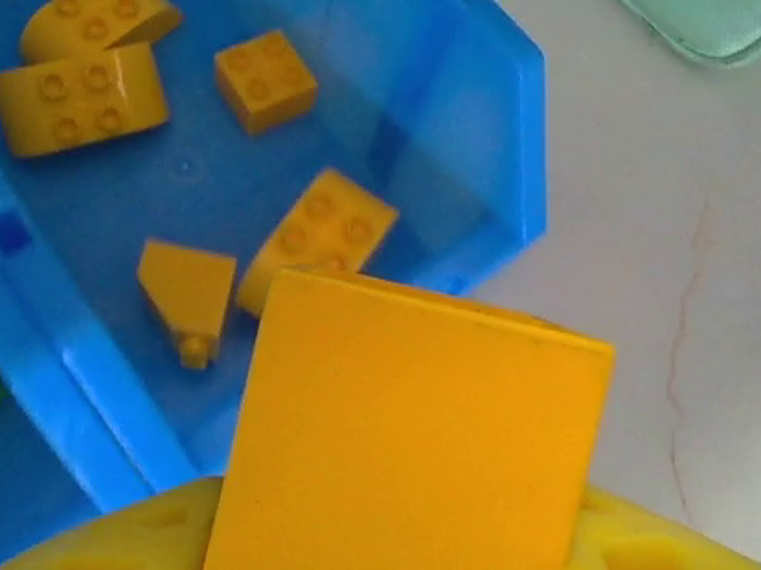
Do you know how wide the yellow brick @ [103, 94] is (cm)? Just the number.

3.4

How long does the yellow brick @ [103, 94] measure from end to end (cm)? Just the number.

6.1

